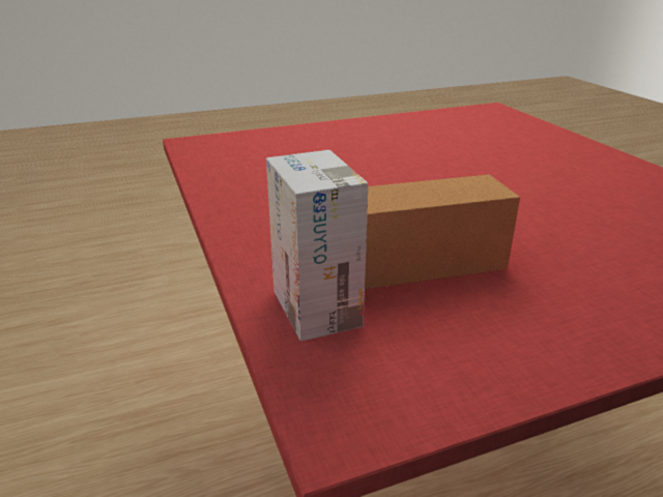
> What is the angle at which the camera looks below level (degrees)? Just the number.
29
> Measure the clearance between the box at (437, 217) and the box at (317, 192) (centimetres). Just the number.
1.5
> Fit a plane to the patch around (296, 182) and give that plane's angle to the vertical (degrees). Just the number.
89
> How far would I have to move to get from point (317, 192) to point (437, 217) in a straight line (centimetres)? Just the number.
23.2
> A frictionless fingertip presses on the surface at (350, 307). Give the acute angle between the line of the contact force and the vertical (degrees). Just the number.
90
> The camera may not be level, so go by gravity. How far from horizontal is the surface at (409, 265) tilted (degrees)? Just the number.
90
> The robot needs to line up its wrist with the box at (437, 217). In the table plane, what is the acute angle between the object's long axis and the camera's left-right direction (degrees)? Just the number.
14
